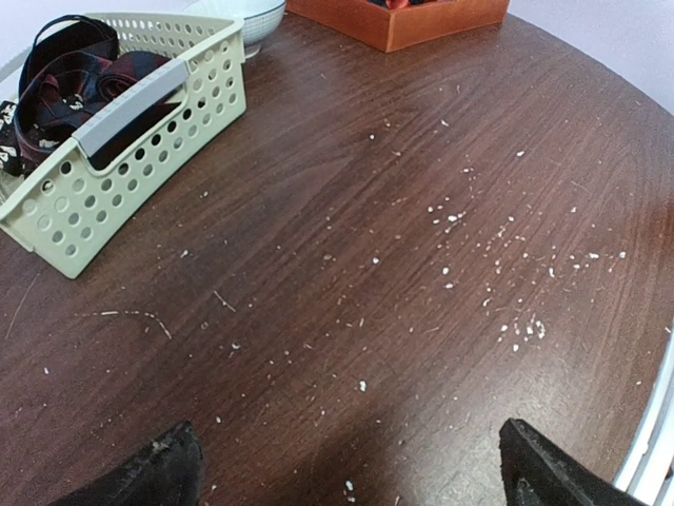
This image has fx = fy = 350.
Does the TCP fall short of the pale perforated plastic basket at (61, 213) after 5 inches along its heading?
(a) Yes (b) No
Answer: (b)
Right or left: which way to slide the gripper toward the pale perforated plastic basket at (61, 213)?
(a) right (b) left
Answer: (b)
From the camera's perspective on the wrist, up or down to point at the pale perforated plastic basket at (61, 213)?
(a) up (b) down
Answer: (a)
